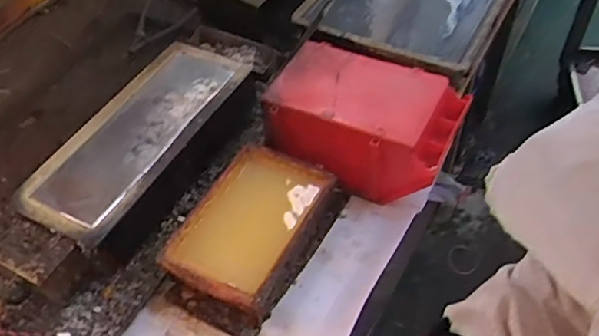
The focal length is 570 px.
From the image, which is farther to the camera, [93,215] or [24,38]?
[24,38]

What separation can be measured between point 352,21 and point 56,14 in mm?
576

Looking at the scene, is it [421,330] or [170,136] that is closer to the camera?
[170,136]

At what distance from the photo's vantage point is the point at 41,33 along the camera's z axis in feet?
3.504

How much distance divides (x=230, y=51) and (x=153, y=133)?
18.8cm

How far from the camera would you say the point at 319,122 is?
27.66 inches

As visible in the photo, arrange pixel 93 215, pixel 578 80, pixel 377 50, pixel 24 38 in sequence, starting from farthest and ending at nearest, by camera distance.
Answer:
pixel 578 80 > pixel 24 38 > pixel 377 50 > pixel 93 215

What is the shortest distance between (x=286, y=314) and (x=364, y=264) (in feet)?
0.378

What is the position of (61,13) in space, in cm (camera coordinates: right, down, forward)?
(-46.2, -30.1, 111.2)

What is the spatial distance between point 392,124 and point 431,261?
1059mm

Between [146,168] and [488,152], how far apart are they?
1.480 m

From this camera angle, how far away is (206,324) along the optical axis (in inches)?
25.56

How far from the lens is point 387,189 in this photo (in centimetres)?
72.0

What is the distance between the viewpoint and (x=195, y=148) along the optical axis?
0.790 m

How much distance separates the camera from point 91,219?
2.190 ft

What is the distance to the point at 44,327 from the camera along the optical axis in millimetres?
653

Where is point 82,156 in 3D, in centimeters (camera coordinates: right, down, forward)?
(-26.8, -1.4, 70.7)

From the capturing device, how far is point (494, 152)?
1926 mm

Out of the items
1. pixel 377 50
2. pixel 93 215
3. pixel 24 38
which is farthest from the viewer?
pixel 24 38

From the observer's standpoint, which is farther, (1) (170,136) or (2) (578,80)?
(2) (578,80)

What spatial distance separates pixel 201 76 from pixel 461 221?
1.242 metres

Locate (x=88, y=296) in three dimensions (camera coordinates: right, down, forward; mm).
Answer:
(-249, 152, 676)

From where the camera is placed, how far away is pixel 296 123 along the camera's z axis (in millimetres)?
724
